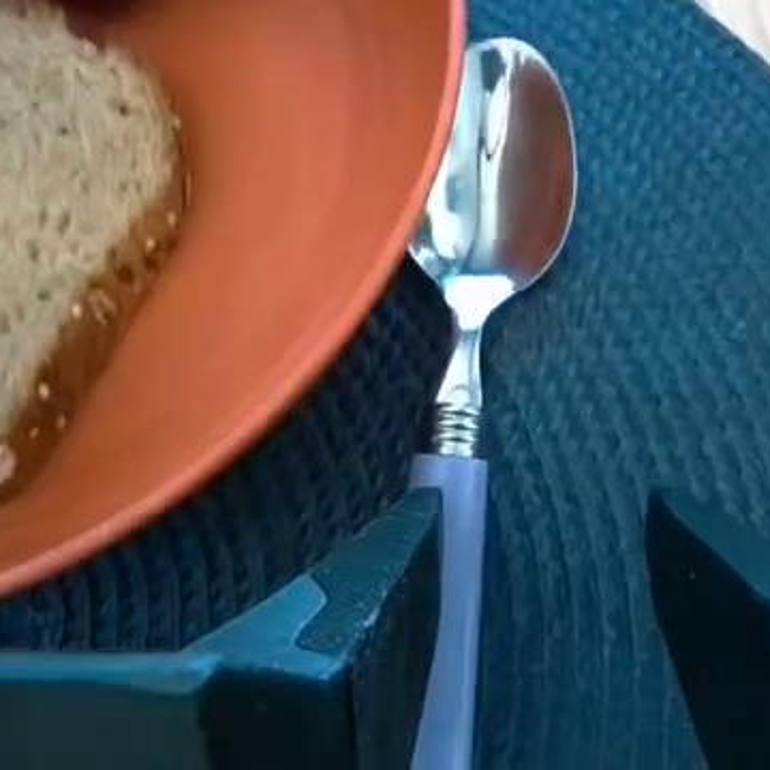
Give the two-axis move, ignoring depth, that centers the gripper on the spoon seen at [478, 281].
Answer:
1.0 centimeters to the left, then 3.1 centimeters up
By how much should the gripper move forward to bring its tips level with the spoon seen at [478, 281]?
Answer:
around 2.9 centimeters
